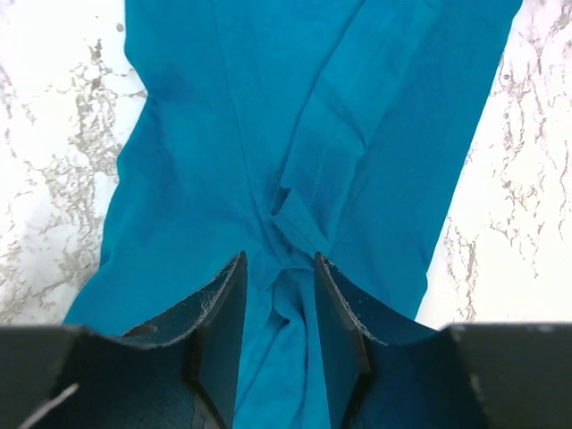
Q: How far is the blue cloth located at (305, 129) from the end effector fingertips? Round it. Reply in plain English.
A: Looks like 0.09 m.
